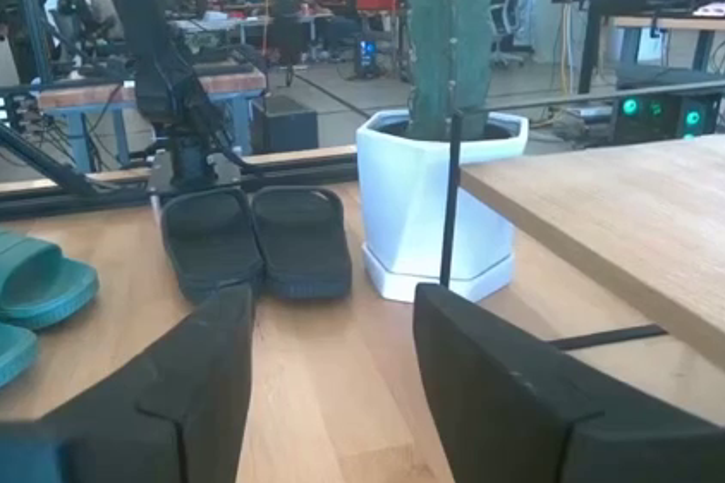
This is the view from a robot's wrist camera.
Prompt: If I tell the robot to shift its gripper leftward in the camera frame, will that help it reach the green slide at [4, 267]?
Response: Yes.

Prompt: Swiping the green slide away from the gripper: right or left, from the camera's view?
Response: Left.

